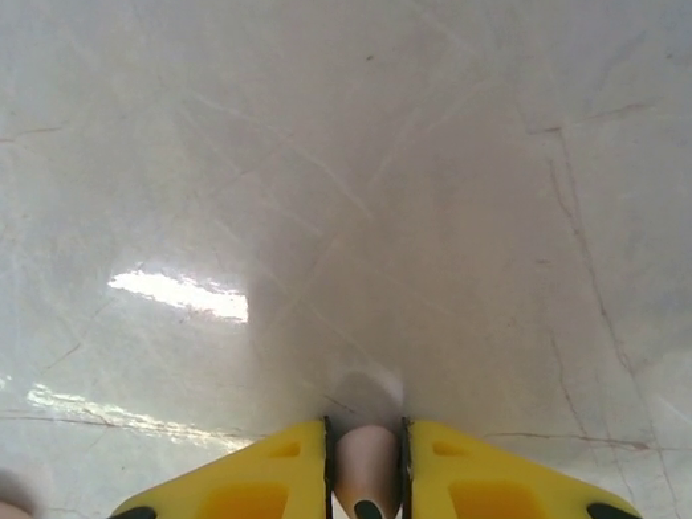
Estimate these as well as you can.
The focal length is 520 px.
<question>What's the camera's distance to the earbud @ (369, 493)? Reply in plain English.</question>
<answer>The depth of the earbud @ (369, 493) is 8.0 cm.</answer>
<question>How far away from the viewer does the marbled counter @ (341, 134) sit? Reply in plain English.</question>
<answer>The distance from the camera to the marbled counter @ (341, 134) is 7.1 cm.</answer>
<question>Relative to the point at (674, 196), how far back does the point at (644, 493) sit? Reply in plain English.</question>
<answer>Along the depth axis, the point at (644, 493) lies beyond the point at (674, 196) by 2.3 cm.</answer>
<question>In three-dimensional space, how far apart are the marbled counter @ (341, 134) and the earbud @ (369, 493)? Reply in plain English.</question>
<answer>The segment joining the marbled counter @ (341, 134) and the earbud @ (369, 493) has a length of 5.4 cm.</answer>
